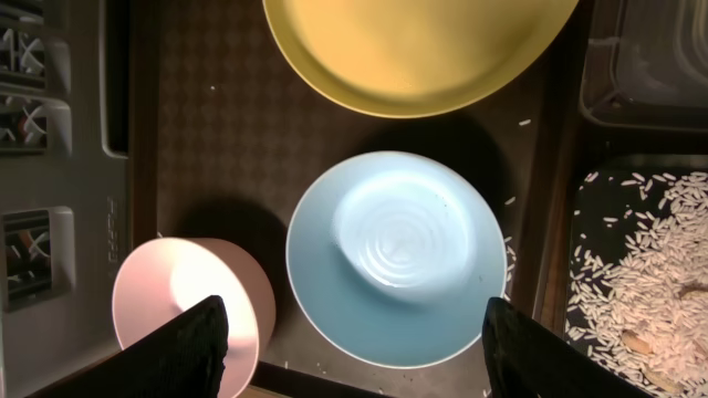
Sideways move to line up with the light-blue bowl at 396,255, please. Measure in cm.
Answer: right 3.0
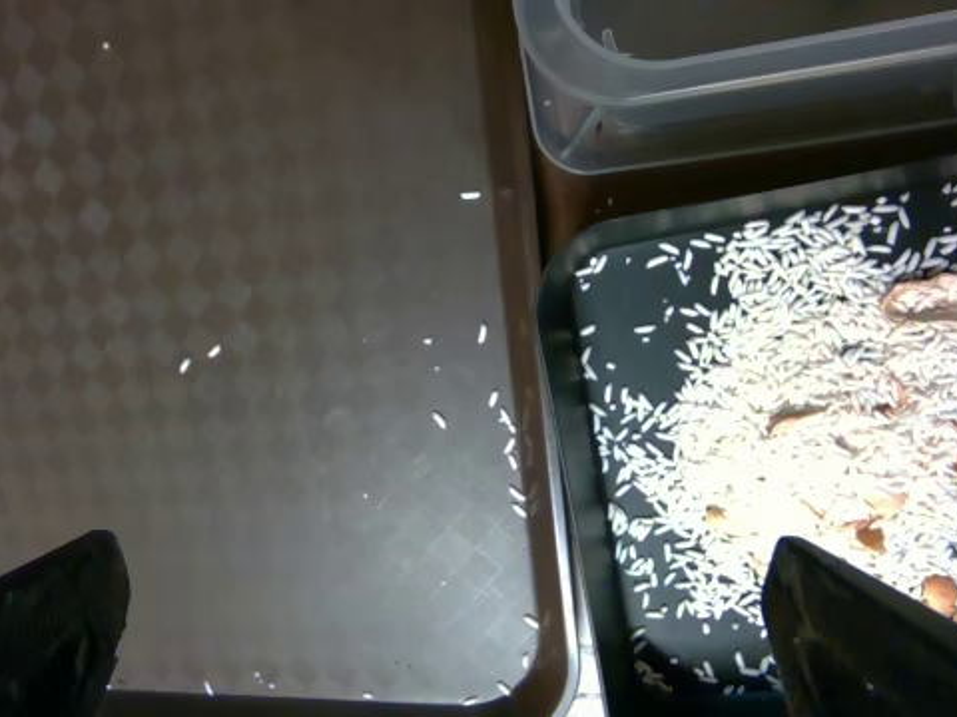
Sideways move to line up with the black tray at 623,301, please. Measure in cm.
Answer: right 6.1
